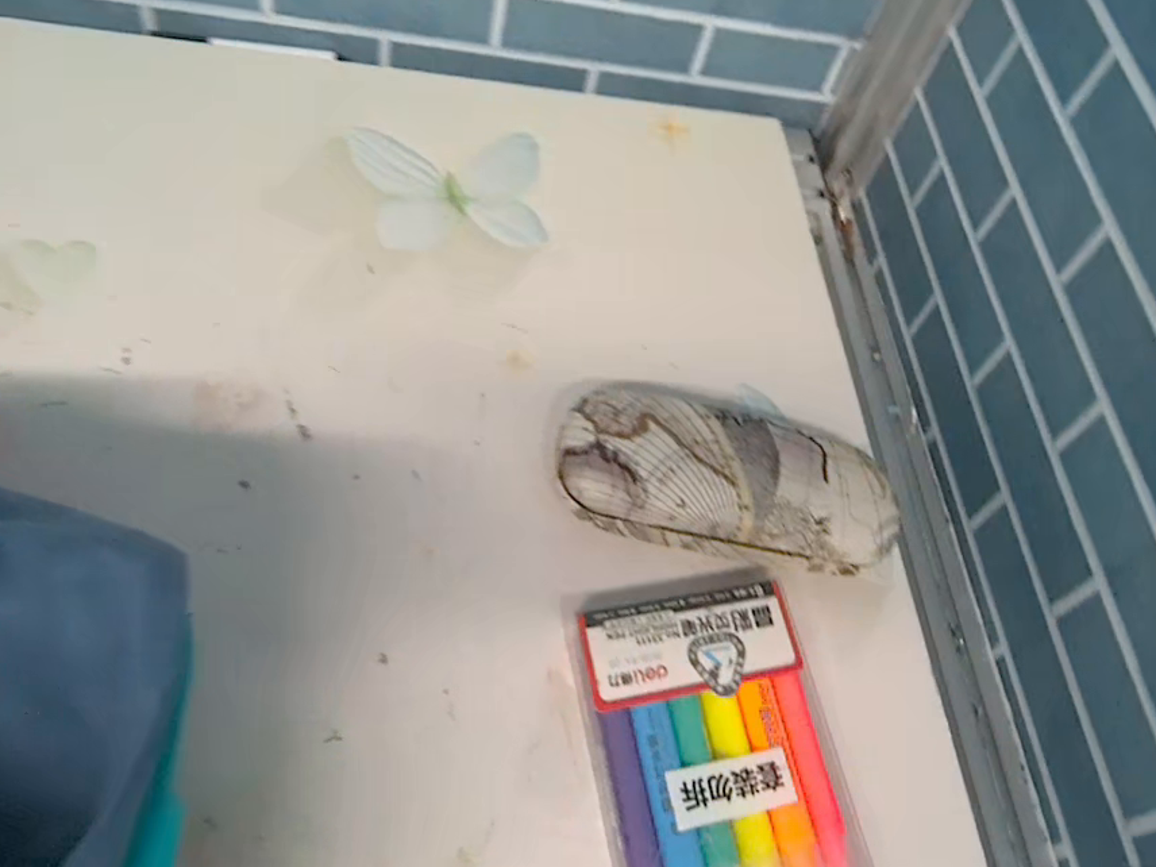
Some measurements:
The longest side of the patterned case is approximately 6 inches.
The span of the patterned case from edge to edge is 3 inches.
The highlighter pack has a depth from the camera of 14 inches.
